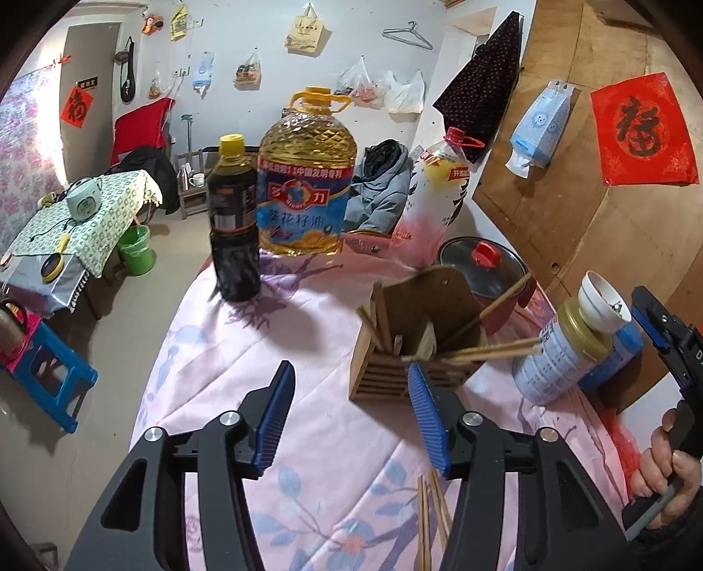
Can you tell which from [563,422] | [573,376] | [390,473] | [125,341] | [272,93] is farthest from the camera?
[272,93]

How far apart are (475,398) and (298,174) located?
0.449 metres

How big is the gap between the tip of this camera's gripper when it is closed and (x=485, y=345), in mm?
217

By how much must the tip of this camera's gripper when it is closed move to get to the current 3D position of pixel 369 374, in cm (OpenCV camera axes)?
(2.0, 5.2, 17.2)

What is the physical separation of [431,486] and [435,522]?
5.3cm

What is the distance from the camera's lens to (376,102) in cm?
180.8

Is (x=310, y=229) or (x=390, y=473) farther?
(x=310, y=229)

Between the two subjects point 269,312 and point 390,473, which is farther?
point 269,312

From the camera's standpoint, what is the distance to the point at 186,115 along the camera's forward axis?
65.82 inches

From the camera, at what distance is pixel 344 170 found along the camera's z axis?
0.391m

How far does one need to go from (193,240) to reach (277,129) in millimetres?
1674

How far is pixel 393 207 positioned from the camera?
3.167 ft

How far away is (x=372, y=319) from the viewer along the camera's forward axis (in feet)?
0.761

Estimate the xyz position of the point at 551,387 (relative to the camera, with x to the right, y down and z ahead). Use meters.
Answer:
(0.343, 0.152, 0.356)

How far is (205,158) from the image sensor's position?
1865 mm

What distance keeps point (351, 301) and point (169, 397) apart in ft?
1.107

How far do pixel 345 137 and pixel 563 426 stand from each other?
0.644m

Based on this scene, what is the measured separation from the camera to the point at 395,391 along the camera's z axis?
0.333m

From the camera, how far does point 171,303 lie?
1255 millimetres

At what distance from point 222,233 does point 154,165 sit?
1989mm

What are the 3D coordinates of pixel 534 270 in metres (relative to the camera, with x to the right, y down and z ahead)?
(0.602, -0.094, 0.750)

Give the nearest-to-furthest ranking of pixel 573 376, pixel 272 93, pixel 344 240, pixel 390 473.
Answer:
pixel 390 473 < pixel 573 376 < pixel 344 240 < pixel 272 93

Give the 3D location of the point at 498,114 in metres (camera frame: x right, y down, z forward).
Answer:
(0.627, -0.795, 0.836)

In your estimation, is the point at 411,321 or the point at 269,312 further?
the point at 269,312

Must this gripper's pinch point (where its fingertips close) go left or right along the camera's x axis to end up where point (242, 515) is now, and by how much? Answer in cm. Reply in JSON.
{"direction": "left", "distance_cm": 2.4}

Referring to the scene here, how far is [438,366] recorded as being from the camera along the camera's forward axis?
28.7 cm

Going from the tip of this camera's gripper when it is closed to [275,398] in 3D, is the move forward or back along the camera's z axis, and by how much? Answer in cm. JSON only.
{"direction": "back", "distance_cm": 4.0}
